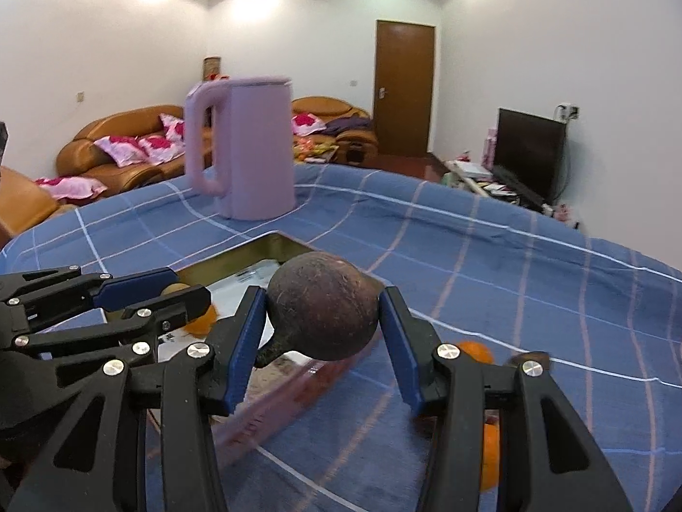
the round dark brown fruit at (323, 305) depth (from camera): 10.3 cm
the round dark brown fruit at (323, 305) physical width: 4.3 cm
